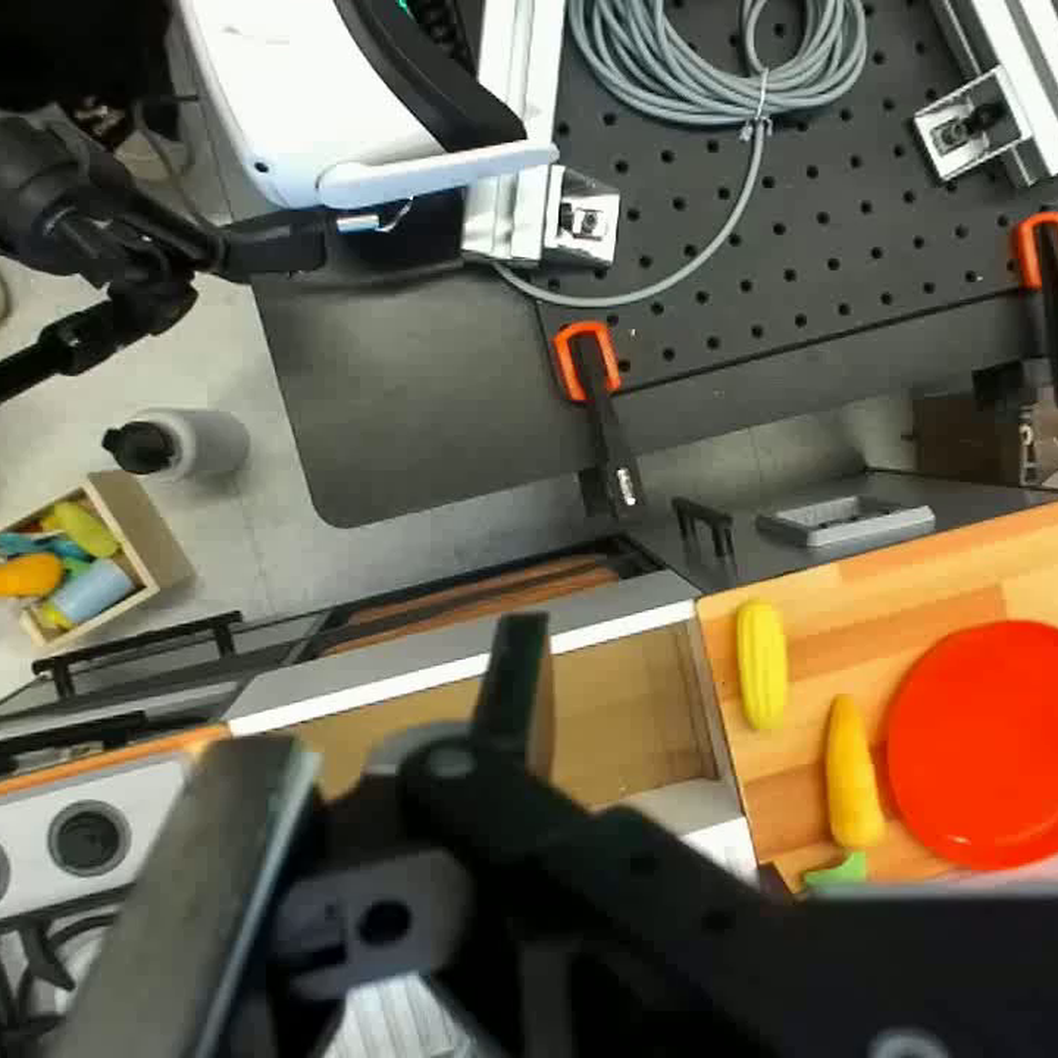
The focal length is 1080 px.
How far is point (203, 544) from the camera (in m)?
1.309
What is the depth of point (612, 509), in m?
0.594
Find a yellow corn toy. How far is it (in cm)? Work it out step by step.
Location: (761, 664)
Endpoints: (757, 599), (768, 729)
Span in pixels = √((768 − 757)² + (729 − 599)²) = 130 px
Actual span ≈ 9.1 cm
Depth = focal length × actual span / span in pixels = 1080 × 9.1 / 130 = 75.6 cm
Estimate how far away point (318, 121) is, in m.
0.469
